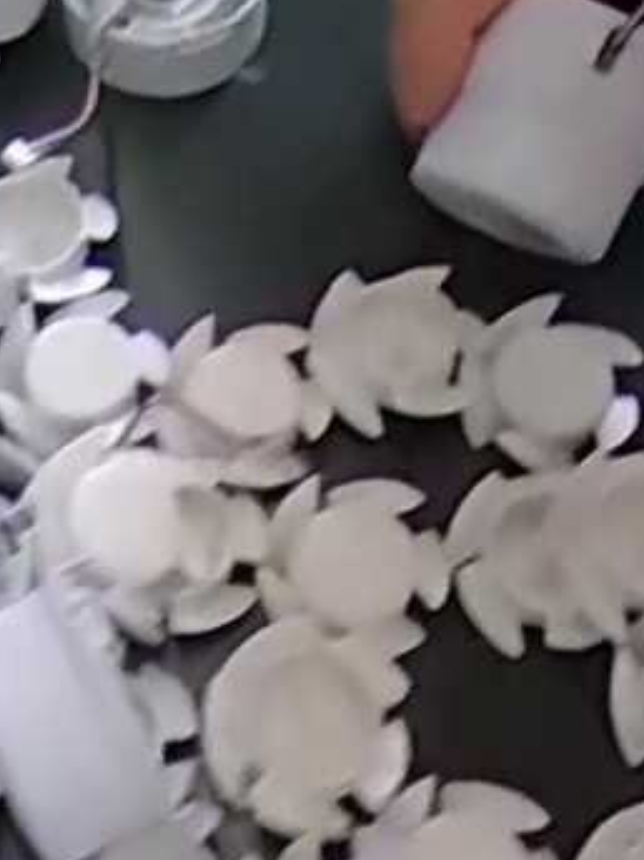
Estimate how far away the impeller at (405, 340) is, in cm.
37.5
